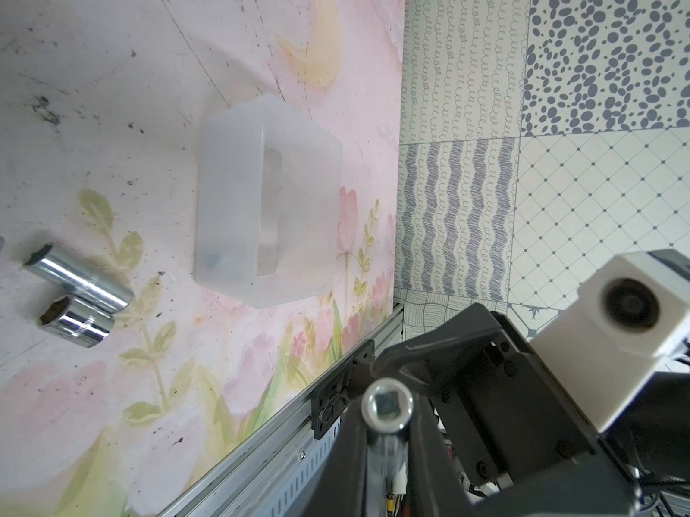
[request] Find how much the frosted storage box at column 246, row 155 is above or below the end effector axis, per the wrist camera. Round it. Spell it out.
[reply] Five centimetres up
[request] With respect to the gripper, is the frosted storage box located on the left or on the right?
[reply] Left
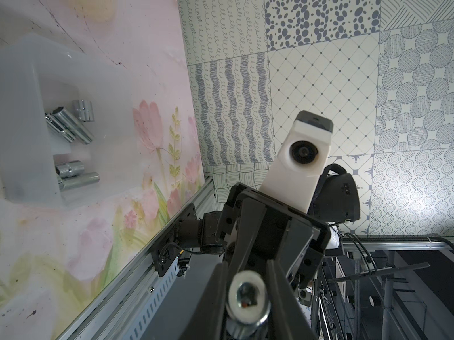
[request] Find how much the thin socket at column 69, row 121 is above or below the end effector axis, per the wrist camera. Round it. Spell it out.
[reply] Three centimetres up
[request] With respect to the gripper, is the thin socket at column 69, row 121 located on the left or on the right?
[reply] Left
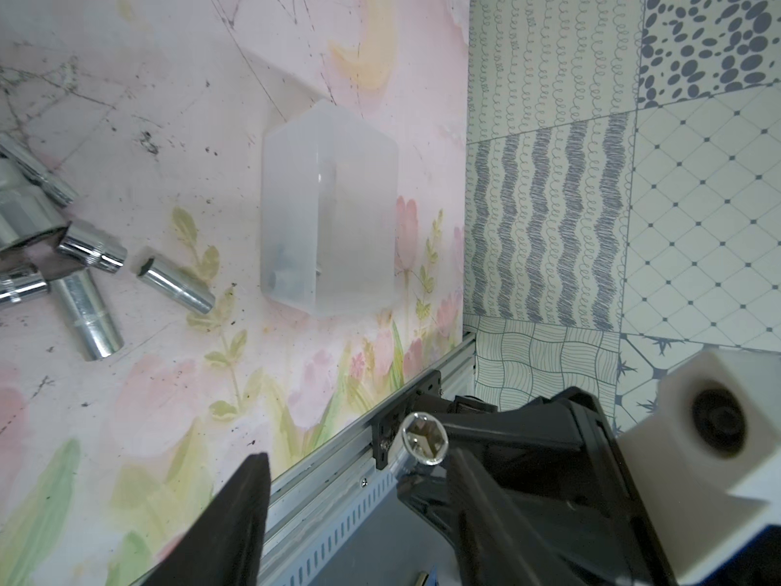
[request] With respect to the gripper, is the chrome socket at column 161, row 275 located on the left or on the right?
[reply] Left
